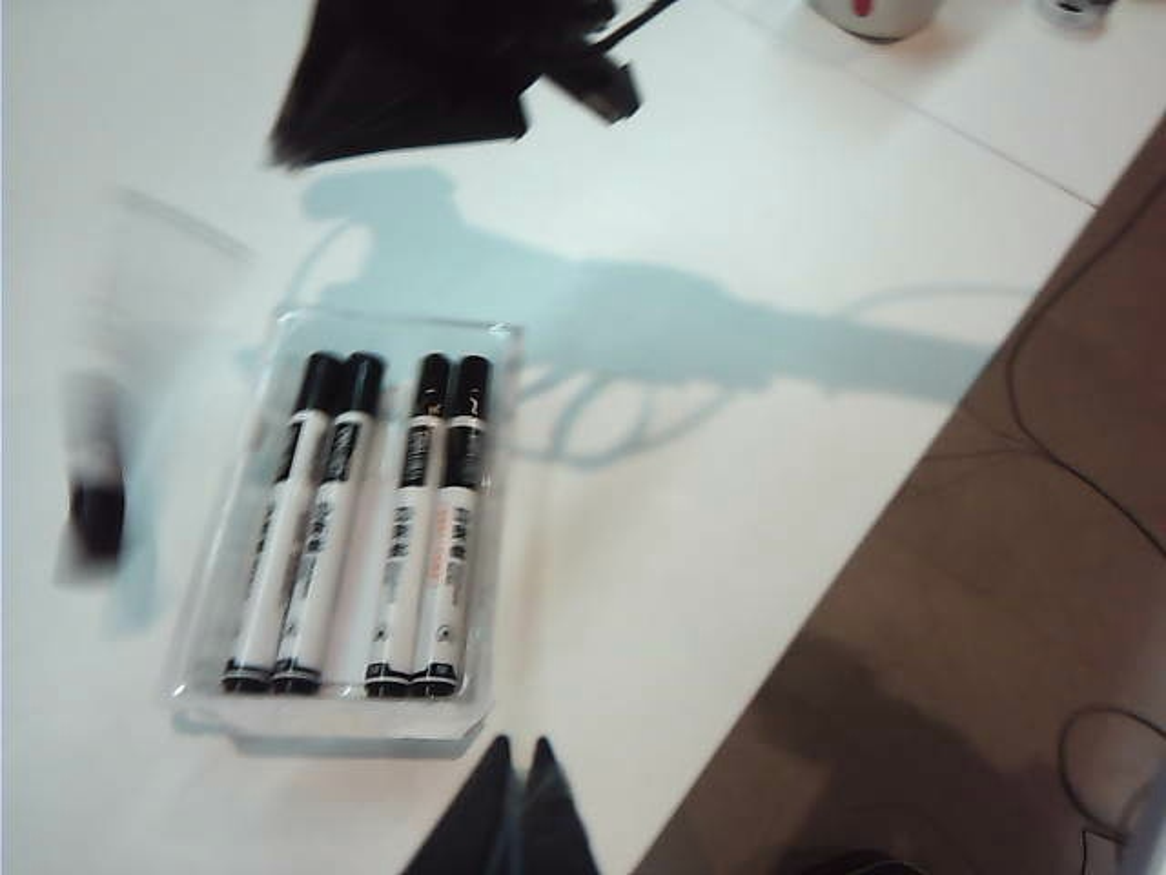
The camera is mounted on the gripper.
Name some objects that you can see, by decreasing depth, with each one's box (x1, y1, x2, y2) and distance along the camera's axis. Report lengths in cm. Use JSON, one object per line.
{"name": "black and white marker", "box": [222, 354, 343, 693], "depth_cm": 30.9}
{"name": "black and white marker", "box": [271, 354, 384, 695], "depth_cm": 29.5}
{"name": "black and white marker", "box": [410, 355, 490, 696], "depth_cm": 29.4}
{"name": "clear plastic tray", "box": [166, 308, 521, 742], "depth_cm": 28.9}
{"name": "black and white marker", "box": [364, 354, 450, 696], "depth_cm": 28.9}

